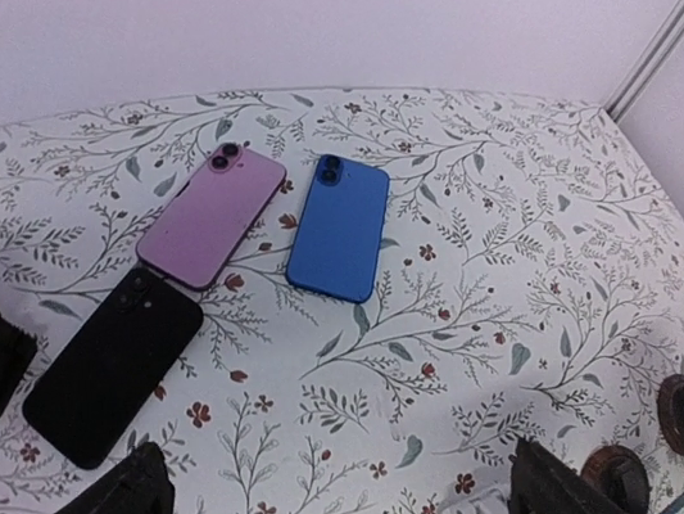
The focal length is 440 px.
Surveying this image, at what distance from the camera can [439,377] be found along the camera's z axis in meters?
0.33

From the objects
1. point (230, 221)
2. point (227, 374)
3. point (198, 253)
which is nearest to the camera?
point (227, 374)

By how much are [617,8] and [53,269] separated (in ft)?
2.46

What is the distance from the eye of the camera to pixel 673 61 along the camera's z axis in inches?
21.27

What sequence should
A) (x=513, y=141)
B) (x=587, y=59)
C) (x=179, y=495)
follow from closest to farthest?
(x=179, y=495), (x=513, y=141), (x=587, y=59)

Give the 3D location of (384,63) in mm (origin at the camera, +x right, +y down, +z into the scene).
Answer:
(50, -226, 479)

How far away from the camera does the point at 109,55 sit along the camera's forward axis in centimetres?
35.4

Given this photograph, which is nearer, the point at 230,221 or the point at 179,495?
the point at 179,495

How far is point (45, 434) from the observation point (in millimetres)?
231

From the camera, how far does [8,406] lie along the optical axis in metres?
0.24

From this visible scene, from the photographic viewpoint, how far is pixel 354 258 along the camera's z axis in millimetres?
360

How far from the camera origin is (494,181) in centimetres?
46.4

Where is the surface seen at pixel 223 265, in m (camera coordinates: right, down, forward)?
(-0.092, 0.007, 0.334)

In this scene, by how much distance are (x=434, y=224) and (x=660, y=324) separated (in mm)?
306

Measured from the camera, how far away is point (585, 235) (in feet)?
1.51

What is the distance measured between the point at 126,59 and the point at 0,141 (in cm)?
16.0

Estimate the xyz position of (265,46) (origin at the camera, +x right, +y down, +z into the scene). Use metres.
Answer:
(-0.079, -0.217, 0.413)

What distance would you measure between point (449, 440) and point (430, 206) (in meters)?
0.22

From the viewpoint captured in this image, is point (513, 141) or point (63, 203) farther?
point (513, 141)

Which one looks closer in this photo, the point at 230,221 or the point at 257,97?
the point at 230,221

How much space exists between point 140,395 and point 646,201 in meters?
0.67

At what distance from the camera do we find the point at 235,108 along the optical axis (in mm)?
433

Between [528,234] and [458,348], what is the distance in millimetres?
166
